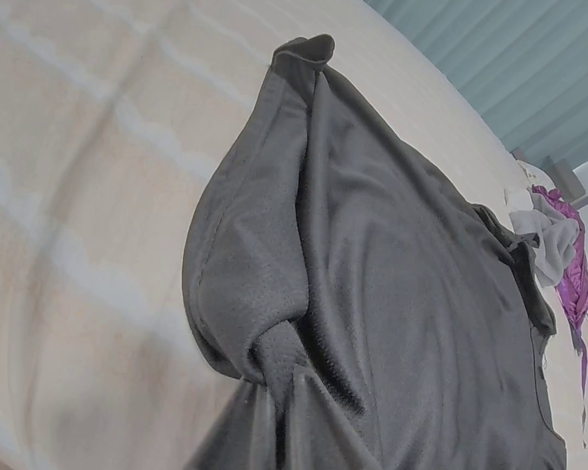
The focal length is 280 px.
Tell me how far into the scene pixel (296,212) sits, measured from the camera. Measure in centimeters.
About 15.1 centimeters.
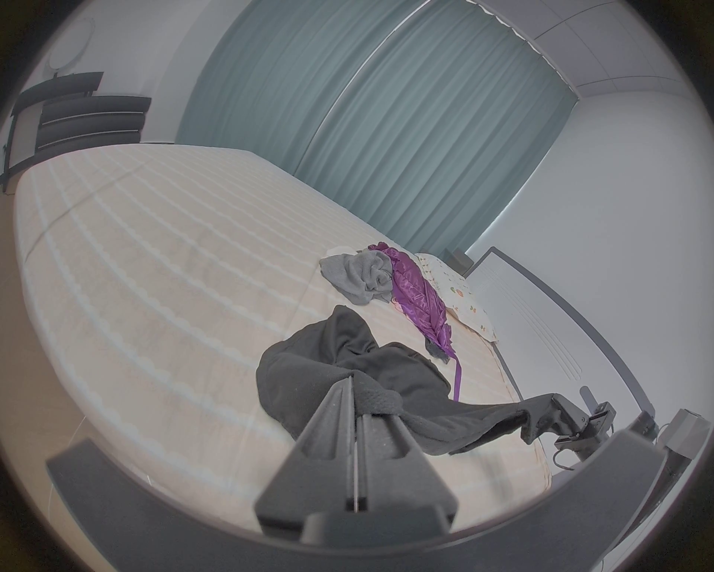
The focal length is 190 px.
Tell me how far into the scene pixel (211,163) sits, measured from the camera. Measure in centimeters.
About 62.9 centimeters.
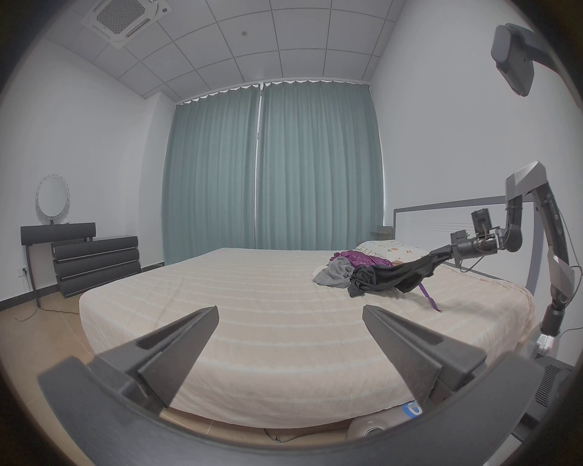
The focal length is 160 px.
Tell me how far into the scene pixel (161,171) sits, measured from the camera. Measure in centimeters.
About 198.5 centimeters.
